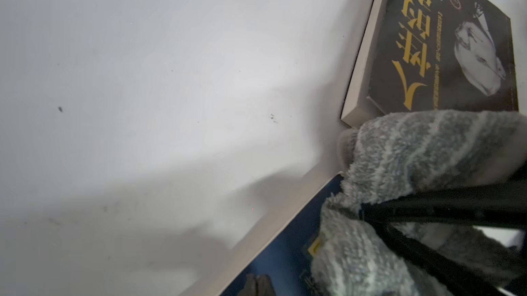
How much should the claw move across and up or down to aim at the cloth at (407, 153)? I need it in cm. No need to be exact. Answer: right 6 cm, up 5 cm
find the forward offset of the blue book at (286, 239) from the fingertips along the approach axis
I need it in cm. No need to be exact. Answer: approx. 2 cm
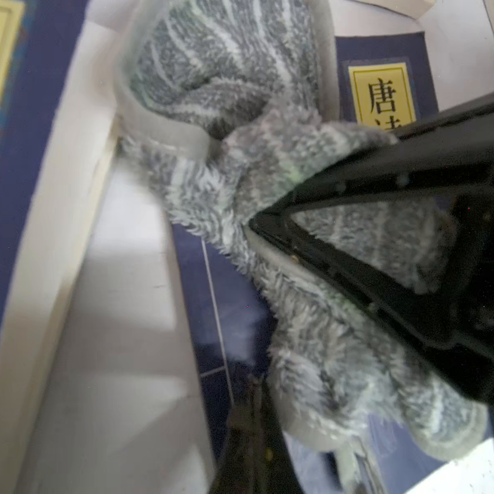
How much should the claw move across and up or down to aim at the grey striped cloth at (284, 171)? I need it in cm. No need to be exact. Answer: right 1 cm, up 7 cm
